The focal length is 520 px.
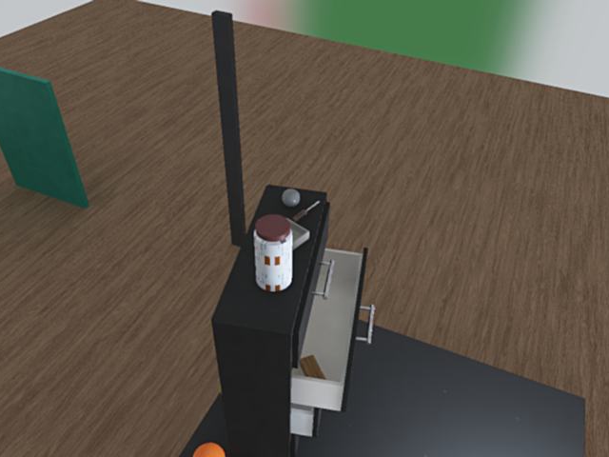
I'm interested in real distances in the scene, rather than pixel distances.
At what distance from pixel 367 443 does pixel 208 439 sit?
424 mm

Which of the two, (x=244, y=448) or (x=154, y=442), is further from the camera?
(x=154, y=442)

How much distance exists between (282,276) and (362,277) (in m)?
0.331

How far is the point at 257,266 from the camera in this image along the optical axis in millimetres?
1017

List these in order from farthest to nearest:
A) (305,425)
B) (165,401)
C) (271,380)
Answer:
(165,401) > (305,425) > (271,380)

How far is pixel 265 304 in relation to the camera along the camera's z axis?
1020mm

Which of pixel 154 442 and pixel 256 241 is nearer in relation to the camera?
pixel 256 241

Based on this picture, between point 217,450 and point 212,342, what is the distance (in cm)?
127.8

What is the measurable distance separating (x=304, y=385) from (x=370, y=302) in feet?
5.585

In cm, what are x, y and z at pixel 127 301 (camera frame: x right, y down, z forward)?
(-92.5, 38.2, 273.4)

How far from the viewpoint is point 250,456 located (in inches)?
51.98

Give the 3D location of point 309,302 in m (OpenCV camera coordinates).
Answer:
(0.012, 0.160, 1.120)

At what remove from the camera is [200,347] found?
252.3 cm

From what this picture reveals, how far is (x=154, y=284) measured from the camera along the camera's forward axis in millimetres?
2830

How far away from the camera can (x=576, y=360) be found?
2511mm

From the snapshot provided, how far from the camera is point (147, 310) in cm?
268.9

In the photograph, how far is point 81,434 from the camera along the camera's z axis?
86.00 inches
